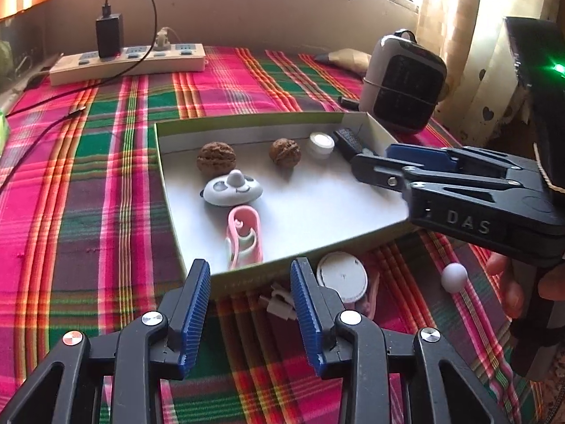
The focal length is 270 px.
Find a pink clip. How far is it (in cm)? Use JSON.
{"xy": [243, 240], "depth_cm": 17.6}
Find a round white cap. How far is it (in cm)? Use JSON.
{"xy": [341, 271], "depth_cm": 15.3}
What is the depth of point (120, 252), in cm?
17.1
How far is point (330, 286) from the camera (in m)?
0.146
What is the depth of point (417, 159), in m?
0.177
